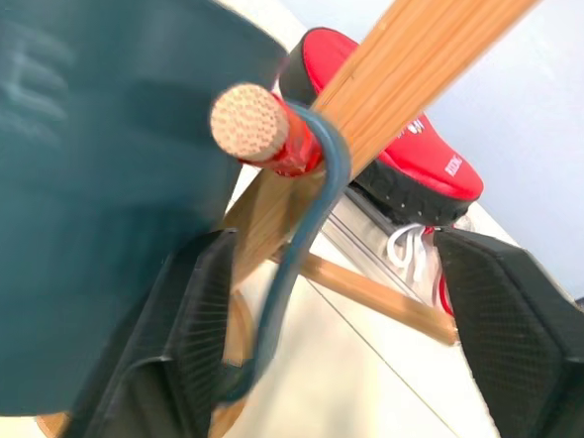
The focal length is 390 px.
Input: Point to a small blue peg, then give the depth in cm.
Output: I can't spot any small blue peg.
Input: Check whether the camera can see a red-banded peg. Answer yes or no.
Output: yes
